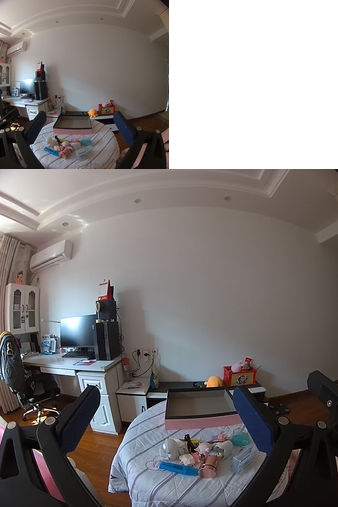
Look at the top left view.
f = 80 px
How far away does the blue highlighter at pixel (50, 150) sit from the point where this was shot, in m? Format: JSON
=> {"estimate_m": 0.29}
How far is the monitor at pixel (26, 85) from where the picture was taken, in m? Format: JSON
=> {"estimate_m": 1.56}
How far away from the viewer does the shallow open box at pixel (72, 130) sit, in m? Format: JSON
=> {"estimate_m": 0.49}
Estimate the camera's range to point (56, 86). I need it in m. Format: JSON
=> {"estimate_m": 1.73}
How far back from the lens is the white desk at pixel (28, 104), in m? Format: JSON
=> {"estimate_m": 1.18}
the yellow marker at pixel (62, 140) further than 0.2 metres from cam
Format: JSON
=> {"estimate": true}
What depth would a depth sensor at the camera report for the round table at pixel (106, 145), in m? Format: JSON
=> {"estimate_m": 0.36}
